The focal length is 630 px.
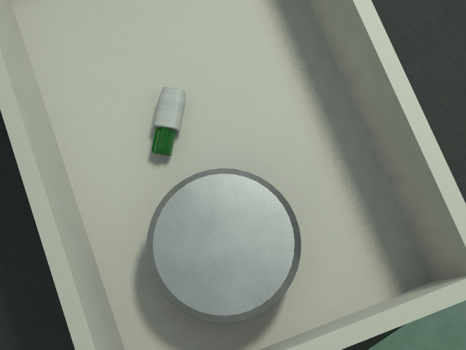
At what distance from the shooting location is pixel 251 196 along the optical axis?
0.349m

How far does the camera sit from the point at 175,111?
0.382 meters

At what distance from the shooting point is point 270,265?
13.40 inches

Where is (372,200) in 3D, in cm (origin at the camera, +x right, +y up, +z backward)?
(8.4, -1.5, -38.3)

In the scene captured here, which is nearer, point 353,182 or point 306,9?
point 353,182

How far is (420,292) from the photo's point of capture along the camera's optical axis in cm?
33.0

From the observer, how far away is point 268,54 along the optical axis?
1.326 ft

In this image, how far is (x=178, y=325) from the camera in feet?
1.207

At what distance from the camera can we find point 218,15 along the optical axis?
410mm

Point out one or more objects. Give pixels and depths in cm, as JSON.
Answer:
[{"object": "can", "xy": [223, 246], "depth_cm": 34.3}]

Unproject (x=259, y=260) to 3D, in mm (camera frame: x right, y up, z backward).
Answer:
(14, -46, -341)

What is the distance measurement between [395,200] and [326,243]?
0.050 m

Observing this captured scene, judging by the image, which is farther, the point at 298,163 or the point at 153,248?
the point at 298,163

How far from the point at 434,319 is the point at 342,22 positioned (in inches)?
39.18

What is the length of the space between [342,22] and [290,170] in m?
0.092

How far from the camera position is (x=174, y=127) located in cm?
38.0

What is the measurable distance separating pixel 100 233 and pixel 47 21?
0.144m

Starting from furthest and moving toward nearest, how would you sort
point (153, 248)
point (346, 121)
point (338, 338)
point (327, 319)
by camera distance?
point (346, 121) > point (327, 319) > point (153, 248) > point (338, 338)
